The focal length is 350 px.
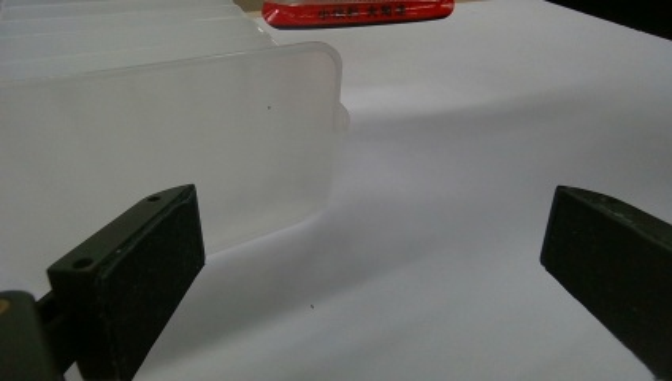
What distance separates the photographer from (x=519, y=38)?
39.9 centimetres

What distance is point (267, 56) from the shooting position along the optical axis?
10.0 centimetres

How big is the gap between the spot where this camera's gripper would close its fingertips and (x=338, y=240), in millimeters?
55

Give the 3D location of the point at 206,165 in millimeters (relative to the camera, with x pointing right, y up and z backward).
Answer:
(-44, 8, -116)

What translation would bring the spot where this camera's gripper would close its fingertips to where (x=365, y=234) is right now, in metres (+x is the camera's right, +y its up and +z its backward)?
(0.005, -0.014, -0.057)

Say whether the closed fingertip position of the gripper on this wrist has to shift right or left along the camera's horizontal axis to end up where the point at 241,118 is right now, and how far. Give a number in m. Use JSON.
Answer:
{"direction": "left", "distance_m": 0.040}

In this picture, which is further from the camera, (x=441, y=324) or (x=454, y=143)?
(x=454, y=143)

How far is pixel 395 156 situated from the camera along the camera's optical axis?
0.717ft

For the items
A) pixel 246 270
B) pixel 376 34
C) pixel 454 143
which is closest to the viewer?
pixel 246 270

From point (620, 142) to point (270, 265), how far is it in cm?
26.4

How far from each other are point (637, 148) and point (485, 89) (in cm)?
11.6

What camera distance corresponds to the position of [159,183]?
0.335ft

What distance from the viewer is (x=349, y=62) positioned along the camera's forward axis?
12.60 inches

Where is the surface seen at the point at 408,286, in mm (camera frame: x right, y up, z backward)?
(31, -42, -150)

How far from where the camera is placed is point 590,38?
1.349ft

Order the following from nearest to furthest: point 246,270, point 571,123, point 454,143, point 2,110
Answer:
point 2,110 < point 246,270 < point 454,143 < point 571,123

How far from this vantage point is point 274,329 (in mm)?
131

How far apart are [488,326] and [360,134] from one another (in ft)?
0.462

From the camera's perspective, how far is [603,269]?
0.242ft

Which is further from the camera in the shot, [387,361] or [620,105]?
[620,105]

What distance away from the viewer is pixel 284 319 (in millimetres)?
134

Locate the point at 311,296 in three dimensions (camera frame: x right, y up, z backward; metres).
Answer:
(-0.010, -0.044, -0.143)

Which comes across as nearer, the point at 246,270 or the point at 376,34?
the point at 246,270

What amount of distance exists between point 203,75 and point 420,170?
0.146 metres

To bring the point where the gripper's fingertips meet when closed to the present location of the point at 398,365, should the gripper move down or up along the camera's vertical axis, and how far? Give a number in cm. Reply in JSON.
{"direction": "down", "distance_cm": 5.6}

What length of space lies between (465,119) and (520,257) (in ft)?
0.412
